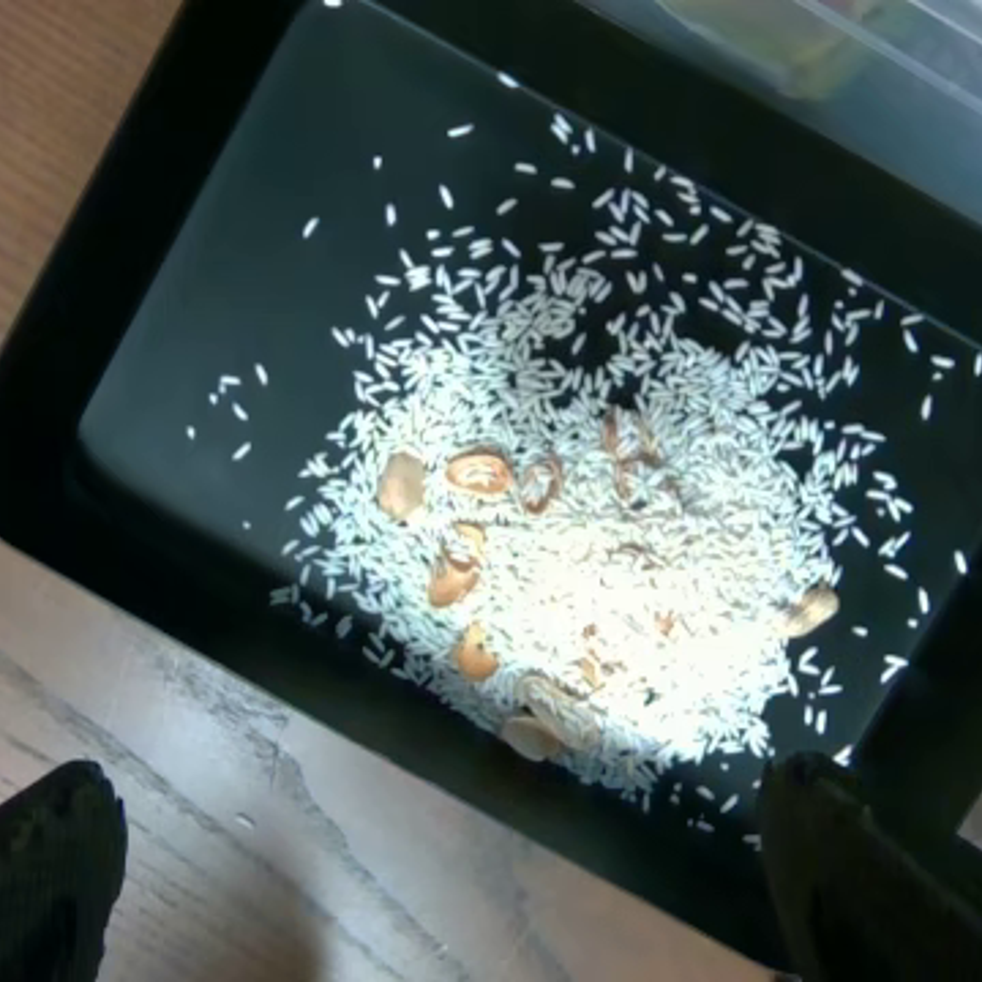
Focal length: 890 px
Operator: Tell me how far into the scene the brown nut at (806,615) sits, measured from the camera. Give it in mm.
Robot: 255
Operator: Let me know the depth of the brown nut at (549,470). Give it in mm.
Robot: 256
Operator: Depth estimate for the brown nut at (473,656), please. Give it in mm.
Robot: 258
